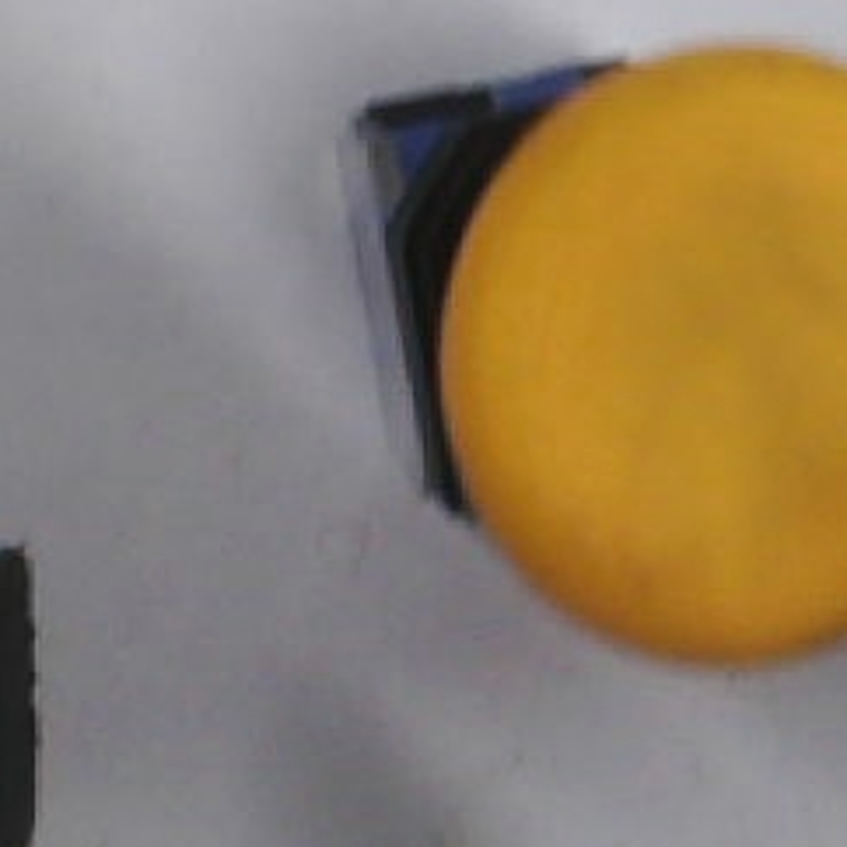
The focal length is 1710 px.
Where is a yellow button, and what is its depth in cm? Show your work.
Pixel: (729, 351)
Opposite edges: (651, 61), (749, 662)
Apparent span = √((749 - 651)² + (662 - 61)²) = 609 px
Physical span ≈ 3.9 cm
Distance = focal length · physical span / apparent span = 1710 · 3.9 / 609 = 11.0 cm
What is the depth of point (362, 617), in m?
0.18
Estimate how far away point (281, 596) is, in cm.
17.7
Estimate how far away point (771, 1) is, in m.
0.18
